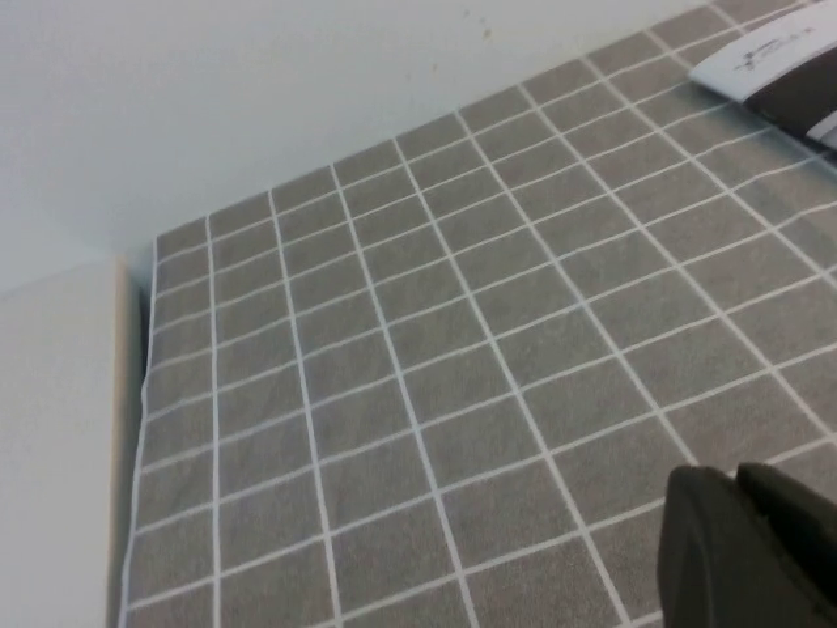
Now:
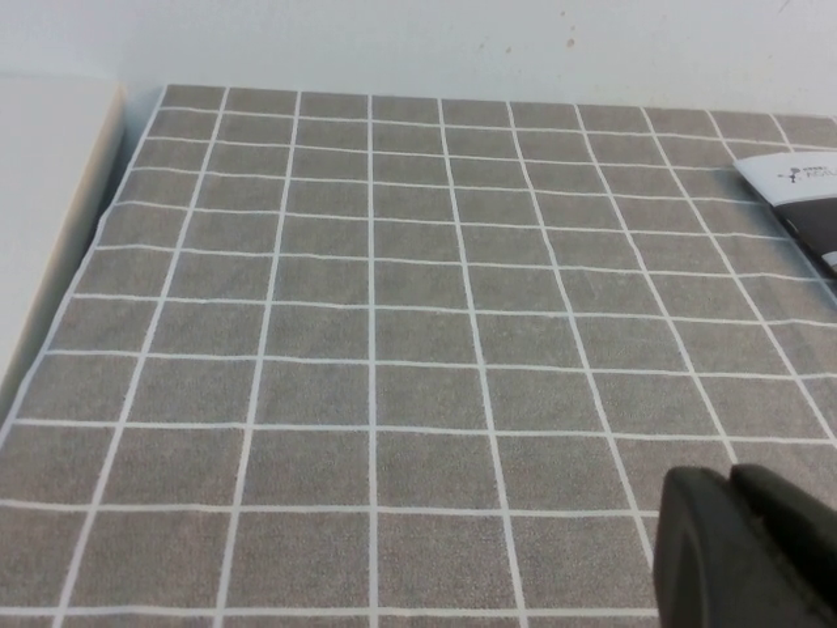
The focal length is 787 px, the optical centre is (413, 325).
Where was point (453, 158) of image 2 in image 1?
[425, 192]
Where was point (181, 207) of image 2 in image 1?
[205, 350]
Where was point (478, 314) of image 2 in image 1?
[497, 340]
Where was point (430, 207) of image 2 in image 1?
[420, 250]
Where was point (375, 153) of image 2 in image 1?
[355, 219]
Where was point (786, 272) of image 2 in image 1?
[779, 164]
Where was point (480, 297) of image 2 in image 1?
[494, 322]
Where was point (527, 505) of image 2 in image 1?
[602, 515]
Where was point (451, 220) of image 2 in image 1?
[443, 255]
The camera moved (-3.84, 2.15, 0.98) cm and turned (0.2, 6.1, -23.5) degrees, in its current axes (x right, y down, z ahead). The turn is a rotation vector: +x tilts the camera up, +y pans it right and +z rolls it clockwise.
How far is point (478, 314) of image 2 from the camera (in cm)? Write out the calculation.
Match in image 1: (497, 340)
Lens distortion: small
Corrected for the turn = (497, 340) rotated by (-0.2, -6.1, 23.5) degrees = (402, 358)
Disparity in x = 402 - 478 = -76 px
Pixels from centre = 402 - 413 = -11 px
Depth = (focal length × move right - pixels from centre × move ahead) / disparity = (787 × (-3.84) - (-11) × 0.98) / (-76) = (-3022.08 - (-10.78)) / (-76) = -3011.3 / (-76) = 39.6 cm
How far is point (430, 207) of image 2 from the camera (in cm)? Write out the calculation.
Match in image 1: (420, 250)
Lens distortion: small
Corrected for the turn = (420, 250) rotated by (-0.2, -6.1, 23.5) degrees = (367, 245)
Disparity in x = 367 - 430 = -63 px
Pixels from centre = 367 - 413 = -46 px
Depth = (focal length × move right - pixels from centre × move ahead) / disparity = (787 × (-3.84) - (-46) × 0.98) / (-63) = (-3022.08 - (-45.08)) / (-63) = -2977 / (-63) = 47.3 cm
